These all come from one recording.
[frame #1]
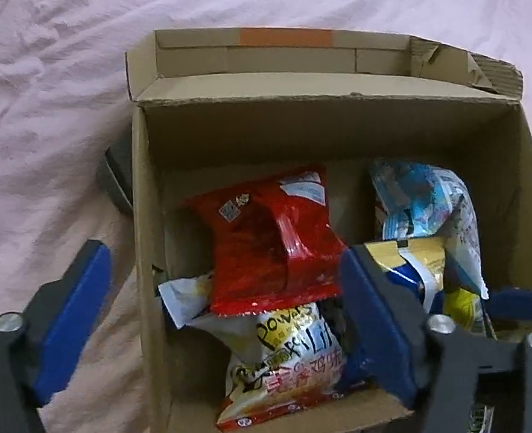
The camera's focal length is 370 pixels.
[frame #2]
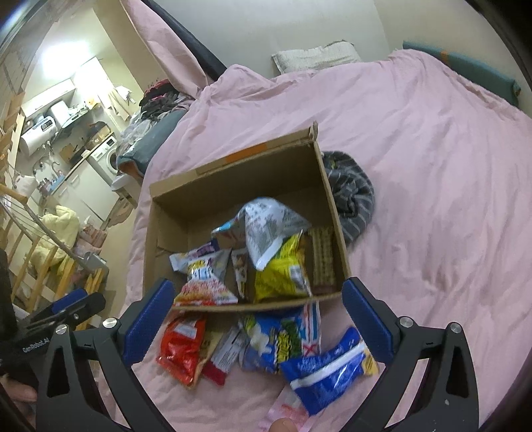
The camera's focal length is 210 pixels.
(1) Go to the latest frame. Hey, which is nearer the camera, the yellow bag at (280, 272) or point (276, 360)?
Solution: point (276, 360)
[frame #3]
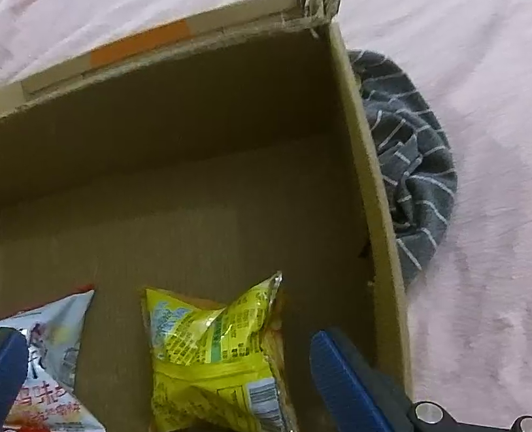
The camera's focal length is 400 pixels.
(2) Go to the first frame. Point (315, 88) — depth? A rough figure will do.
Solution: 8 inches
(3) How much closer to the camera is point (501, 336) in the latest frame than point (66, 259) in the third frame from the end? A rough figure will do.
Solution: 2 inches
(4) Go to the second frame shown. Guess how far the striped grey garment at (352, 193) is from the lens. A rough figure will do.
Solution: 12 inches
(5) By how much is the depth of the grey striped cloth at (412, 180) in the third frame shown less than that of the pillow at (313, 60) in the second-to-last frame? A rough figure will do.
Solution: 32 inches
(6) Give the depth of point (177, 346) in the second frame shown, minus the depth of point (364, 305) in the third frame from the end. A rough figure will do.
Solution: 5 inches
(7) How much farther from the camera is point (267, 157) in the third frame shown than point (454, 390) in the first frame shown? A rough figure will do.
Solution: 7 inches
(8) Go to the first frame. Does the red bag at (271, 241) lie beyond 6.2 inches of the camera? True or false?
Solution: true
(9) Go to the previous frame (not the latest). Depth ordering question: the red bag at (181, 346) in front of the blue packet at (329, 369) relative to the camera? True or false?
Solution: false
